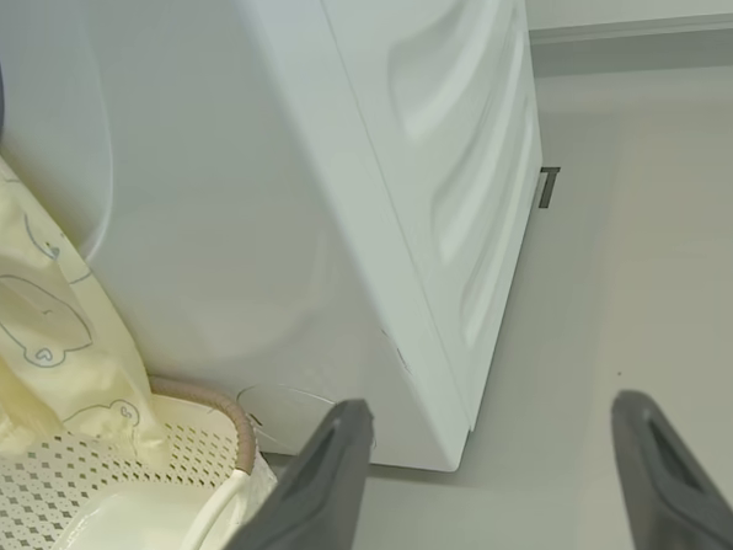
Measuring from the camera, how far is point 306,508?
81 millimetres

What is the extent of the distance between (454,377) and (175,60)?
285 millimetres

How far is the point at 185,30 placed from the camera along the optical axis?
251 millimetres

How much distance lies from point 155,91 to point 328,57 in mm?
74

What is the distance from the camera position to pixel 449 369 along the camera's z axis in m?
0.449

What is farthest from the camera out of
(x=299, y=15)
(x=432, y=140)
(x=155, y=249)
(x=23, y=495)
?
(x=23, y=495)

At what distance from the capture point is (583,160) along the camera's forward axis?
74.9 cm

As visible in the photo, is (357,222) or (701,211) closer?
(357,222)

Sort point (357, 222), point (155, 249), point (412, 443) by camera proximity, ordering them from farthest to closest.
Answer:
point (412, 443)
point (155, 249)
point (357, 222)

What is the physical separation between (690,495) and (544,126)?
816 mm

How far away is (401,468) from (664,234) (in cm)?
37.7

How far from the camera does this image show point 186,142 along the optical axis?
0.970 ft

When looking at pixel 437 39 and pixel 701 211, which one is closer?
pixel 437 39

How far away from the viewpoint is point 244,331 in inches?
15.91

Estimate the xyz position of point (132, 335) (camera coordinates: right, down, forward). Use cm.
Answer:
(-15.9, 4.3, 45.6)

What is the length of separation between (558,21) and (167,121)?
66.4 centimetres

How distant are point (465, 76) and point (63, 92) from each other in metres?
0.263

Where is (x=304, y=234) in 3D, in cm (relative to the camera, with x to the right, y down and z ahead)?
(-2.9, -1.9, 31.5)

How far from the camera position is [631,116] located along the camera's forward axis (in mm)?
787

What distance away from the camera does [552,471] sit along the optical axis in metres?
0.470

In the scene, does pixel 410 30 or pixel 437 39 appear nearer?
pixel 410 30

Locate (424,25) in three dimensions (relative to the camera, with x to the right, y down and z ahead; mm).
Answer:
(38, -155, 391)

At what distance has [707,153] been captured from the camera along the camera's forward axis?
27.10 inches
